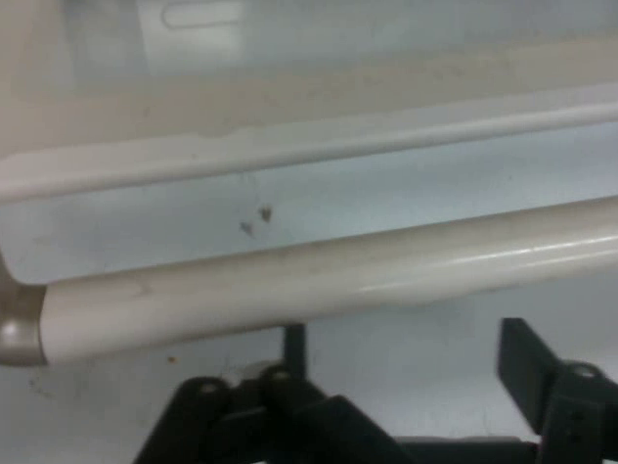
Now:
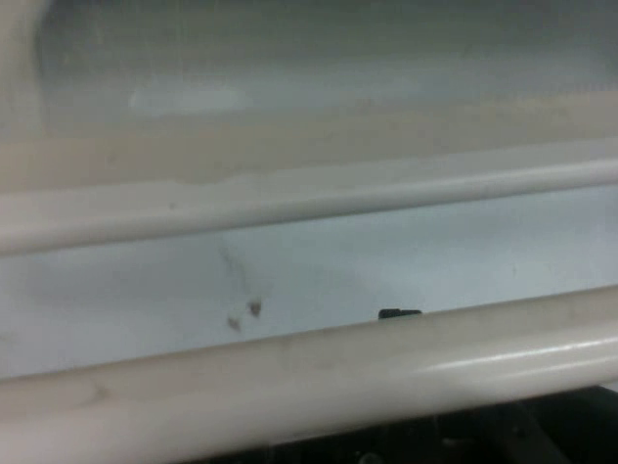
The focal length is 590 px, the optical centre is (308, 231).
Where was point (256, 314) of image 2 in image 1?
[267, 219]
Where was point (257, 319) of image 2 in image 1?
[268, 223]
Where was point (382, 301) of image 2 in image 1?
[385, 206]
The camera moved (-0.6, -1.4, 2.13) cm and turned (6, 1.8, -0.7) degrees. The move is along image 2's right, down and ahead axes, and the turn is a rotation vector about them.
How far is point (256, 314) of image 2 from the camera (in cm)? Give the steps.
Match in image 1: (267, 219)
Lens distortion: small
Corrected for the turn = (267, 219) rotated by (-6, -1.8, 0.7) degrees = (248, 280)
Parallax in y = 280 - 314 = -34 px
Pixels from centre = 280 - 231 = 49 px
Depth = (focal length * move down - pixels from centre * move ahead) / parallax = (590 * (-1.4) - 49 * 2.13) / (-34) = (-826 - 104.37) / (-34) = -930.37 / (-34) = 27.4 cm
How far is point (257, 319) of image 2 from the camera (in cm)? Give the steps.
Match in image 1: (268, 223)
Lens distortion: small
Corrected for the turn = (268, 223) rotated by (-6, -1.8, 0.7) degrees = (249, 284)
Parallax in y = 284 - 319 = -35 px
Pixels from centre = 284 - 231 = 53 px
Depth = (focal length * move down - pixels from centre * move ahead) / parallax = (590 * (-1.4) - 53 * 2.13) / (-35) = (-826 - 112.89) / (-35) = -938.89 / (-35) = 26.8 cm
